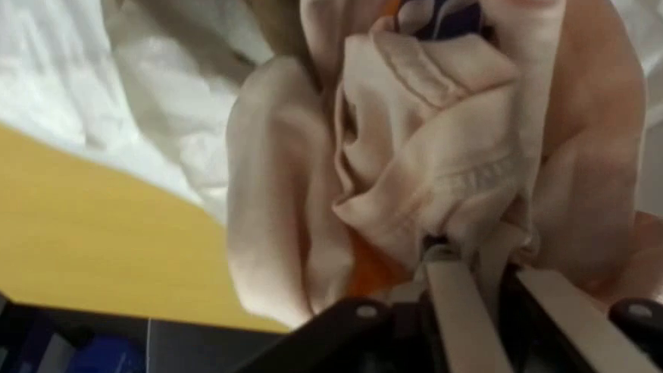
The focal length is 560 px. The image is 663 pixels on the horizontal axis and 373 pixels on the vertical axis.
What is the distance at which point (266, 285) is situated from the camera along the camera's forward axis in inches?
6.02

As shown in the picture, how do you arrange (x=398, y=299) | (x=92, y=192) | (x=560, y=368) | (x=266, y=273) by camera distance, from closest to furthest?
(x=560, y=368) < (x=398, y=299) < (x=266, y=273) < (x=92, y=192)

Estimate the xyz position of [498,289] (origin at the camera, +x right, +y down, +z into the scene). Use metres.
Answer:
(0.044, 0.027, 0.142)

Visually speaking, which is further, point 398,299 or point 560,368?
point 398,299

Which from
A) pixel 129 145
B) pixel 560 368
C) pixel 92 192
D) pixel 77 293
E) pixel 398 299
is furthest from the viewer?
pixel 77 293

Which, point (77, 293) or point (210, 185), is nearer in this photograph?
point (210, 185)

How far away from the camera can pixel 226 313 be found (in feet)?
2.853

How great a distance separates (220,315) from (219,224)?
11.61 inches

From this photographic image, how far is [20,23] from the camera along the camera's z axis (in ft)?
0.748

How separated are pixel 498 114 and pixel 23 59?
0.198 meters

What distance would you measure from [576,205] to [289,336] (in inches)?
3.37

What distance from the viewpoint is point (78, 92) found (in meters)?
0.245

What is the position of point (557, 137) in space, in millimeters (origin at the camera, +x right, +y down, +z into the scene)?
(60, -13, 145)

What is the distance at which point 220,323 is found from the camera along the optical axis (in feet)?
2.975

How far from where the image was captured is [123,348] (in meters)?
4.482

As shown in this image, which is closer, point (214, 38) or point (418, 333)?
point (418, 333)

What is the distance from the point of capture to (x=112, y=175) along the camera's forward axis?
23.05 inches

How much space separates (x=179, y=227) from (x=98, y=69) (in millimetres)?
432

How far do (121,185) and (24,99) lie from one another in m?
0.368

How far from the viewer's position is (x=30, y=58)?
23.4cm

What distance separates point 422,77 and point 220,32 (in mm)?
208

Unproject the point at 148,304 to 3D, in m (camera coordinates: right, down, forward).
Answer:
(-0.284, 0.184, 0.882)

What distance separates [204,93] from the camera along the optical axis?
0.939 feet
